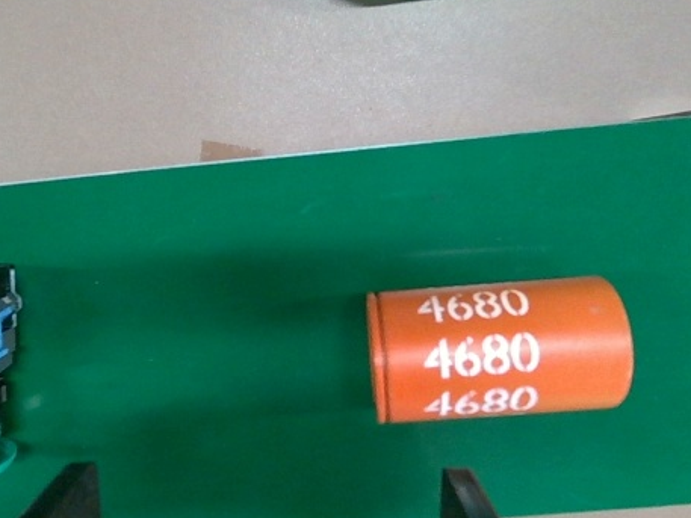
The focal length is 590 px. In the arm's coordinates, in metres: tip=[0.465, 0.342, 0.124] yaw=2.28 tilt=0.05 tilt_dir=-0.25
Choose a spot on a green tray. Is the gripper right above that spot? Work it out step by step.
Green tray: pixel (191, 361)
Where the gripper would land: (290, 402)
Gap right in the image ≈ -0.037 m
Gap up in the image ≈ 0.016 m
Image right, in the arm's axes = (cos(yaw), sin(yaw)) = (cos(2.28), sin(2.28)) = (-0.651, 0.759)
Image up, in the arm's axes = (-sin(yaw), cos(yaw)) = (-0.759, -0.651)
Move = gap right * image right + gap up * image up = -0.037 * (-0.651, 0.759) + 0.016 * (-0.759, -0.651) = (0.012, -0.038) m
New position = tip + move = (0.465, 0.342) + (0.012, -0.038) = (0.477, 0.304) m
Distance to move = sqrt(0.012^2 + (-0.038)^2) = 0.040 m
Lined up (within 0.02 m)? 0.040 >= 0.02, so no
